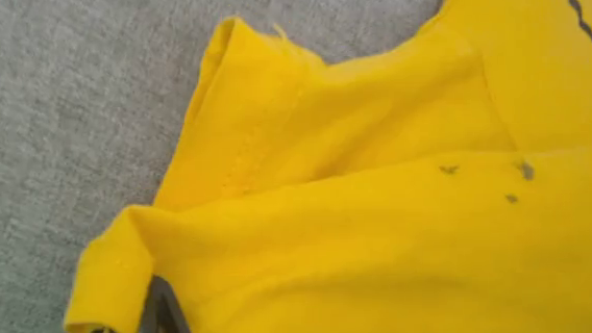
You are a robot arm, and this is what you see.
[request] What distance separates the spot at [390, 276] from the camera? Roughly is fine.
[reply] It's roughly 13 centimetres from the lens.
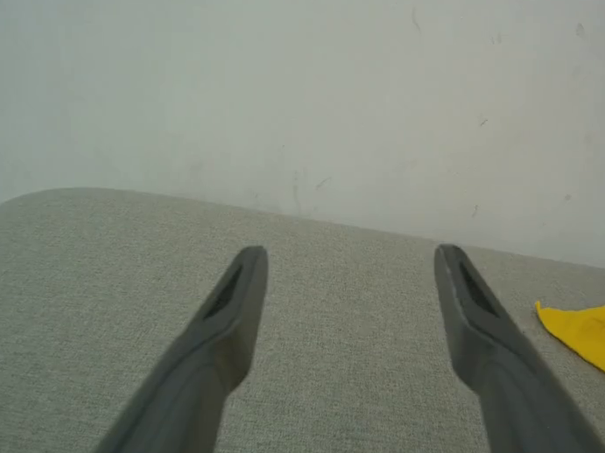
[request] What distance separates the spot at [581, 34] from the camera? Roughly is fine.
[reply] It's roughly 47 centimetres from the lens.
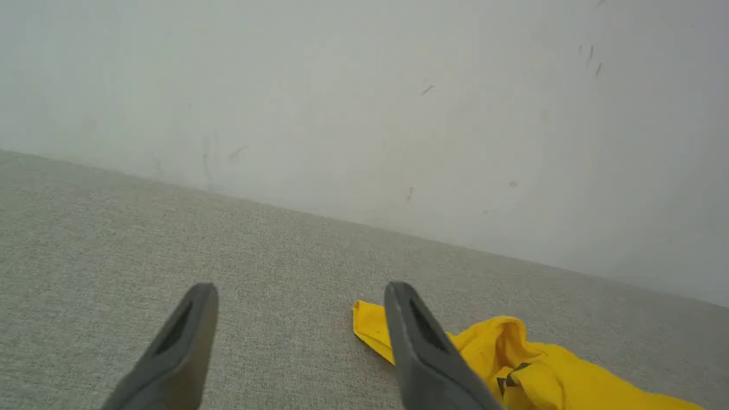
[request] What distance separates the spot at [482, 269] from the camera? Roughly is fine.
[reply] It's roughly 40 centimetres from the lens.
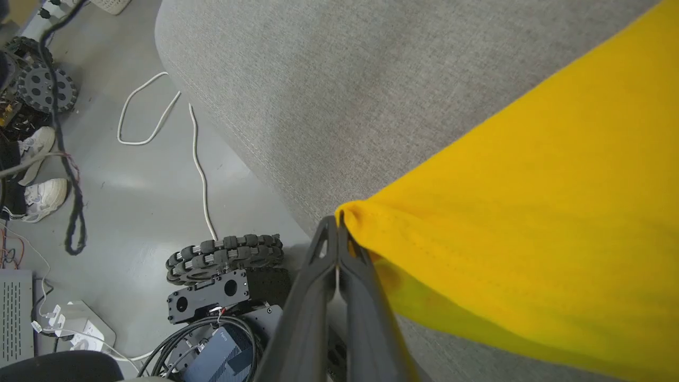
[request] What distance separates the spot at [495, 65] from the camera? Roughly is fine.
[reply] It's roughly 13 centimetres from the lens.
